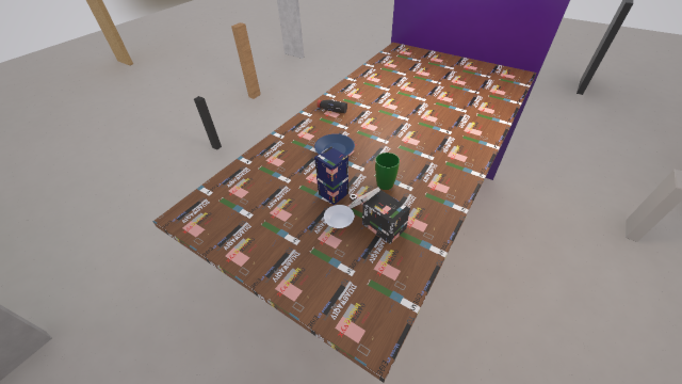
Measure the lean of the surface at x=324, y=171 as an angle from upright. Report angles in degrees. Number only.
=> 1
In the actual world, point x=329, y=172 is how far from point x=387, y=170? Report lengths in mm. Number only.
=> 177
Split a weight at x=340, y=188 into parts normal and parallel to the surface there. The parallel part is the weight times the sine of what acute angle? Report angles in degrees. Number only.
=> 90
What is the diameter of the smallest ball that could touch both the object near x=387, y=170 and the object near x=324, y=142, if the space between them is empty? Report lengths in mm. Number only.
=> 140
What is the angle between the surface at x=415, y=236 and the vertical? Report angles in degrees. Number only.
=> 90
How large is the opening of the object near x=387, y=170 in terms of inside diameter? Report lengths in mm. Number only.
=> 69
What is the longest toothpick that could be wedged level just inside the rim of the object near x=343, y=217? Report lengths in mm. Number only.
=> 83
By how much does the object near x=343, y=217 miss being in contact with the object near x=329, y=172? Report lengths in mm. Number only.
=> 20
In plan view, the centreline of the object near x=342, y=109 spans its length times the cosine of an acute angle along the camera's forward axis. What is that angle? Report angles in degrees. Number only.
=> 69
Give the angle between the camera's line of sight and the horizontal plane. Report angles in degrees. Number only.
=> 45
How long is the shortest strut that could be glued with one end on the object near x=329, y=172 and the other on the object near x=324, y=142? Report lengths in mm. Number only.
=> 100
